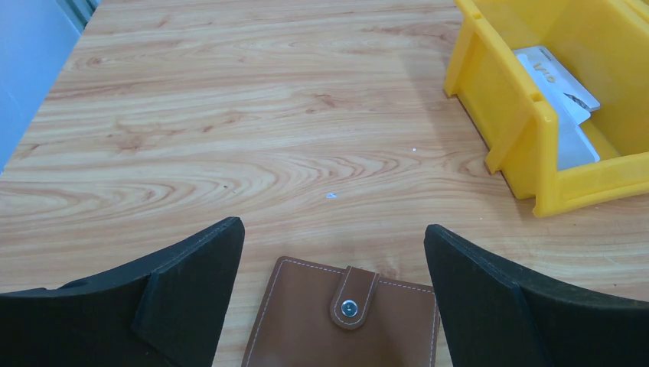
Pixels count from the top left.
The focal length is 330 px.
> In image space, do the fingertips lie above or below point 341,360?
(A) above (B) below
(A) above
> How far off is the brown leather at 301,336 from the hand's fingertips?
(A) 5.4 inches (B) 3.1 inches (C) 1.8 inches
(B) 3.1 inches
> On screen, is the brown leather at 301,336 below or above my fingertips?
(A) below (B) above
(A) below
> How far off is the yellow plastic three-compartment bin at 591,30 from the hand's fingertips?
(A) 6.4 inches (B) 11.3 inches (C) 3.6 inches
(B) 11.3 inches
